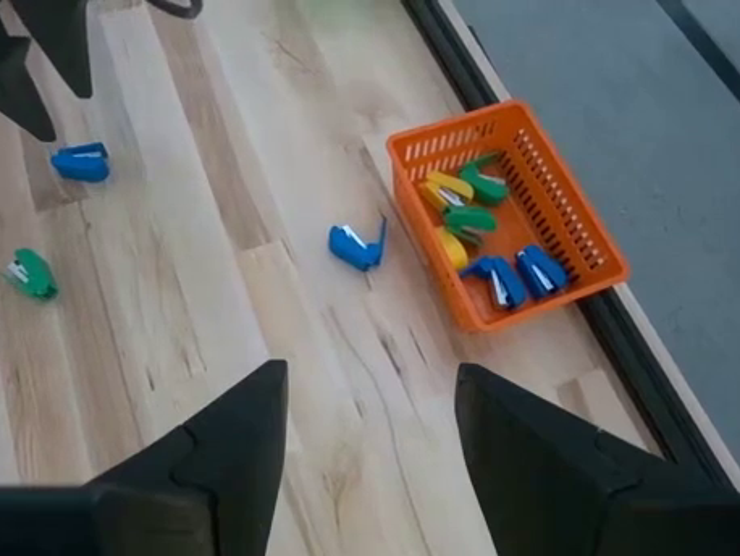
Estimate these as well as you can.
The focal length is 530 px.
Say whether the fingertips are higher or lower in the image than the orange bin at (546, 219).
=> Lower.
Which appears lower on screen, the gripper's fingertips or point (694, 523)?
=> Point (694, 523).
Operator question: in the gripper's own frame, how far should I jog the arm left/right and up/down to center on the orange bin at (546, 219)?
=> Right 15.5 centimetres / down 3.0 centimetres.
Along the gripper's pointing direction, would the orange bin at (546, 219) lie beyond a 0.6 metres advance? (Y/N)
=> N.
